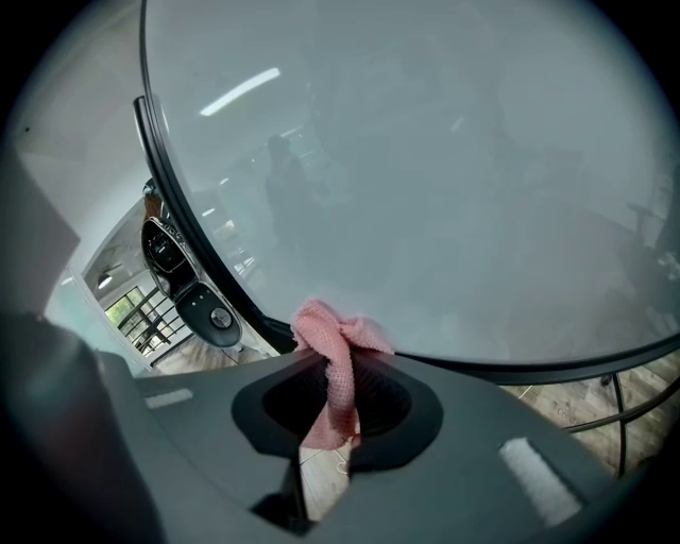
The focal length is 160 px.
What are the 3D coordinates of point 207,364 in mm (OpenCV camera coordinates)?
(-1625, 1167, 1447)

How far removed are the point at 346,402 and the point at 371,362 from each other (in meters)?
0.039

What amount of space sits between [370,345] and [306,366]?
1.71 inches

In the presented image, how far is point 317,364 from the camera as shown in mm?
84

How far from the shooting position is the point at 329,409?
9.0 centimetres

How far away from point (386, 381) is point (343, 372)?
3.2 cm

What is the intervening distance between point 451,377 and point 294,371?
73 mm

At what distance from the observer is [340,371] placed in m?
0.089

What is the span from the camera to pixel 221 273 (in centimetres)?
16.9

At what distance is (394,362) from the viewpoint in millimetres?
76

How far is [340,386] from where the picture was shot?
0.288ft

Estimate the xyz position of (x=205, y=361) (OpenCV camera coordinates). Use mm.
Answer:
(-1704, 1164, 1494)

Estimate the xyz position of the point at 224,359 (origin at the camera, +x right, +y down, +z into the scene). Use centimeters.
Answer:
(-130.6, 101.5, 143.1)

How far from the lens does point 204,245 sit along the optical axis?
0.496 ft

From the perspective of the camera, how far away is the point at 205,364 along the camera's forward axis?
1462mm

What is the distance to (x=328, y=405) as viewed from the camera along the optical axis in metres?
0.090
